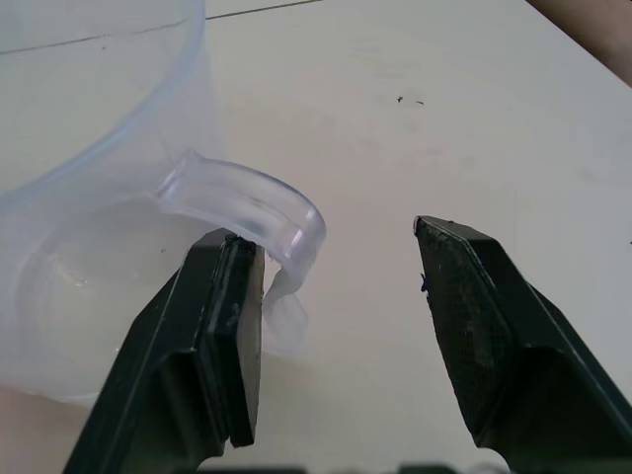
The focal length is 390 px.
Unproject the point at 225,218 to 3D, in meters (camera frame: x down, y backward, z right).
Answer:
(-0.003, -0.076, -0.018)

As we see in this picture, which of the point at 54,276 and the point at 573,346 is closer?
the point at 573,346

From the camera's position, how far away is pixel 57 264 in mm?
141

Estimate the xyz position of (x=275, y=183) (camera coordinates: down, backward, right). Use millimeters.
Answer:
(-11, -83, -9)

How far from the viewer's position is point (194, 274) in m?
0.066

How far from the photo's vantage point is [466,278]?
71 millimetres

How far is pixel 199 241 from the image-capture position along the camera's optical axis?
0.074 m

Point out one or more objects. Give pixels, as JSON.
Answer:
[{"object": "clear cup", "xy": [89, 149]}]

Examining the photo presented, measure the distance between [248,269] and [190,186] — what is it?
23 millimetres

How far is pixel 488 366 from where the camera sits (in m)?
0.064

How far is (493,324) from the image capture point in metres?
0.062

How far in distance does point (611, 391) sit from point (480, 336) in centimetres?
1.9

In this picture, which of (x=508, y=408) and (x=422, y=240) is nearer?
(x=508, y=408)

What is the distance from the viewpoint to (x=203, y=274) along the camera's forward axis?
6.6 cm

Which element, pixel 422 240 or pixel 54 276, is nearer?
pixel 422 240

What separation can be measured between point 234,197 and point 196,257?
0.052ft

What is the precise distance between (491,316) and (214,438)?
50 mm

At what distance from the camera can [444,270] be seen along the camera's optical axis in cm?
8.2
